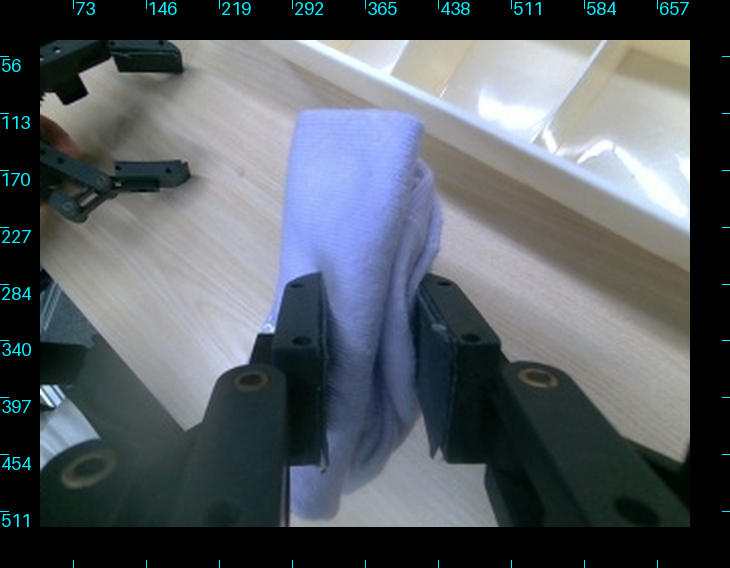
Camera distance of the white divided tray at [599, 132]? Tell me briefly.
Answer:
About 179 mm.
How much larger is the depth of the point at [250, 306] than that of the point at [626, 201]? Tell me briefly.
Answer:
Just about 134 mm.
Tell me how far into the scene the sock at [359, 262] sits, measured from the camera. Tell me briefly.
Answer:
Approximately 90 mm.
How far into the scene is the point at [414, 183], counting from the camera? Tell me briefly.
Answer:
It's roughly 92 mm from the lens.
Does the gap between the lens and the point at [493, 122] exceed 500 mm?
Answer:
No.
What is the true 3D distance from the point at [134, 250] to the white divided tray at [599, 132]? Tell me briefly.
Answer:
approx 266 mm
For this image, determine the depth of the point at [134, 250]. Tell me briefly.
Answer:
279 mm from the camera.
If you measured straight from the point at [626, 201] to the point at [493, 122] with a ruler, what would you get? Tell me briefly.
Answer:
Just about 99 mm.
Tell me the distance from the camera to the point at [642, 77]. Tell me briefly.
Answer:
Estimated at 174 mm.
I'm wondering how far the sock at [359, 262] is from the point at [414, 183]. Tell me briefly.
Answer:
About 20 mm, straight-line.
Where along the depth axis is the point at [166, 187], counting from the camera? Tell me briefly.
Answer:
It's about 253 mm away.
